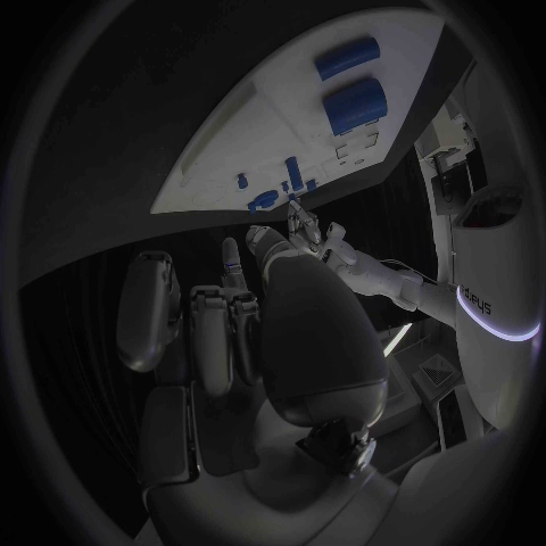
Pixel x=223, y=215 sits 41.3 cm from the camera.
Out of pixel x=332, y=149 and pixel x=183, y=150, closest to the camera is pixel x=183, y=150.
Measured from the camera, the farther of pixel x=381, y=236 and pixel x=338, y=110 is pixel x=381, y=236.
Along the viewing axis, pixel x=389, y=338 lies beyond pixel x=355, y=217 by 20.3 cm.
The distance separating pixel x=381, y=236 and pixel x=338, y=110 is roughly 147.1 cm.
